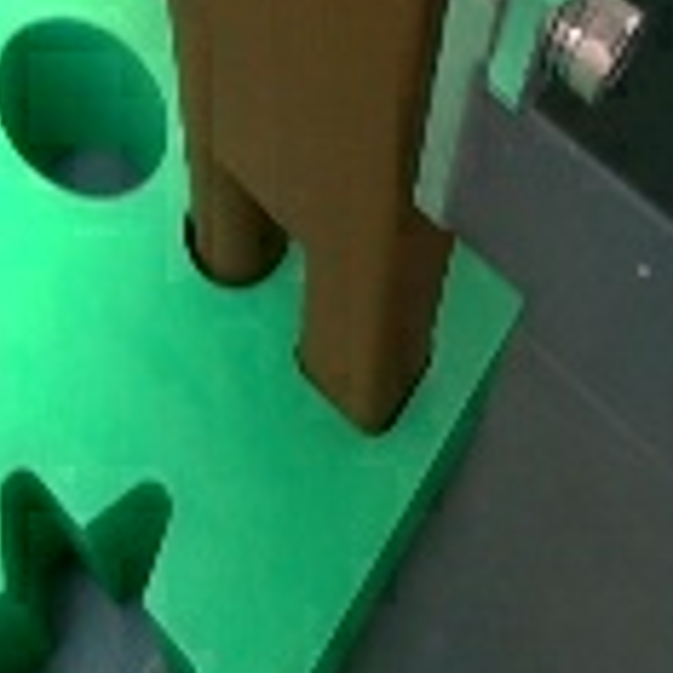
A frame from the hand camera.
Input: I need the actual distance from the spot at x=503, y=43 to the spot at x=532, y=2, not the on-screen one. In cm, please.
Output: My estimate is 0.8 cm.
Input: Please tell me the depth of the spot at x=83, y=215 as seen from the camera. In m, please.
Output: 0.228 m, roughly.
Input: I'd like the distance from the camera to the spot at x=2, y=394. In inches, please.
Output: I'd say 8.3 in.
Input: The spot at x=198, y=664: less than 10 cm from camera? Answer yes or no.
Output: No.
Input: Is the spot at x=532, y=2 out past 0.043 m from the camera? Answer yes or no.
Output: Yes.
